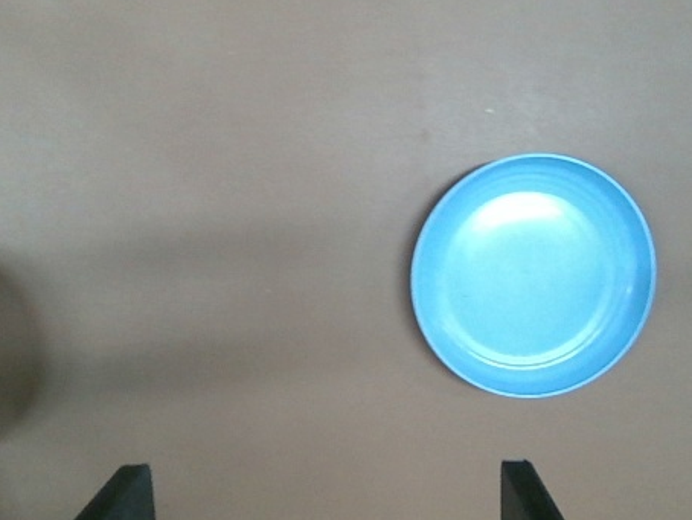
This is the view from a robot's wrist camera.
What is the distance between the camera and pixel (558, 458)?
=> Around 19.9 inches.
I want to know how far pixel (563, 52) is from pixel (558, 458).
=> Around 13.4 inches, point to point.
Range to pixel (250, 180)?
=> Pixel (250, 180) sits about 18.8 inches away.
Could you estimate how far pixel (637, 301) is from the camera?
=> I'd estimate 18.5 inches.
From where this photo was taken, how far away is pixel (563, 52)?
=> Pixel (563, 52) sits about 18.3 inches away.
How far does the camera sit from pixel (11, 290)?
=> 19.2 inches or so.
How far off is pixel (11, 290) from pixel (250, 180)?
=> Roughly 8.5 inches in a straight line.
